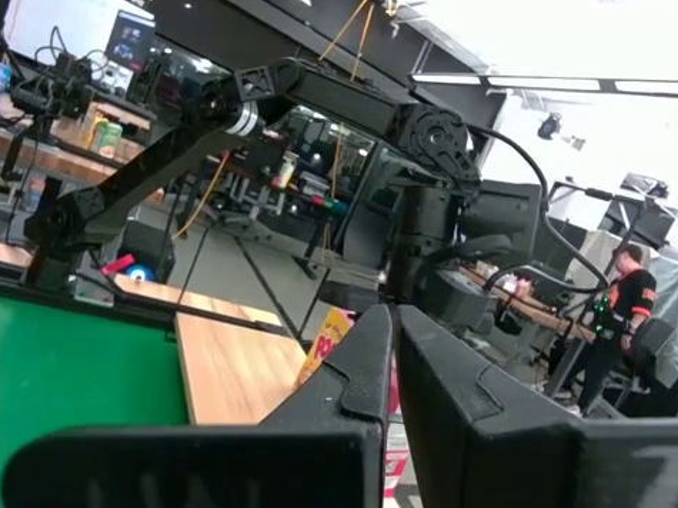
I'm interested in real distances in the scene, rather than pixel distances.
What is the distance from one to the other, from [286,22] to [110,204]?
389.4 centimetres

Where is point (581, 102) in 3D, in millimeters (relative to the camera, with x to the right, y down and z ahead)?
(2416, -1515, 4502)

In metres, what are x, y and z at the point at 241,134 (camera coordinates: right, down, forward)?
(-0.114, -0.141, 0.551)

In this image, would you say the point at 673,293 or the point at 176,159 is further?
the point at 673,293

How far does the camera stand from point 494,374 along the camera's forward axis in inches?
2.79

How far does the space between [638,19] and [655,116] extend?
118.0 cm

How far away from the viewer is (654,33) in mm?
3278

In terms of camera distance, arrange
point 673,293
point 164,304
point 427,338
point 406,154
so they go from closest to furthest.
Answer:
point 427,338
point 406,154
point 164,304
point 673,293

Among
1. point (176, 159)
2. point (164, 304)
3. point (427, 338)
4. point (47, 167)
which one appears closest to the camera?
point (427, 338)

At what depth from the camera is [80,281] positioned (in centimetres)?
68.8

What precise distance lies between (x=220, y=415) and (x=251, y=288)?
2.96m

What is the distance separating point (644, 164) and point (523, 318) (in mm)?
2174

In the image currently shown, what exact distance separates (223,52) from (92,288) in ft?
11.88

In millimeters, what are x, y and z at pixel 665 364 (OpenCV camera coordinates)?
(2128, 721, 2932)

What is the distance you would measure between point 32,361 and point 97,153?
1.37 m

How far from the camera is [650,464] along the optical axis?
35mm

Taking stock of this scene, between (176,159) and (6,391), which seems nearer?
(6,391)

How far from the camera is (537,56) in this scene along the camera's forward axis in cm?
419.5

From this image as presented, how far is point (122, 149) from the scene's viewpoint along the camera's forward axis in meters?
1.82

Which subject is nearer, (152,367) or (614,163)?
(152,367)

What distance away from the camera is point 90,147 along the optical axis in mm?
1702

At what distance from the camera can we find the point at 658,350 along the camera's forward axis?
9.793ft

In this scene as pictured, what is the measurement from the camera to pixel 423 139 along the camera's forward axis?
17.43 inches
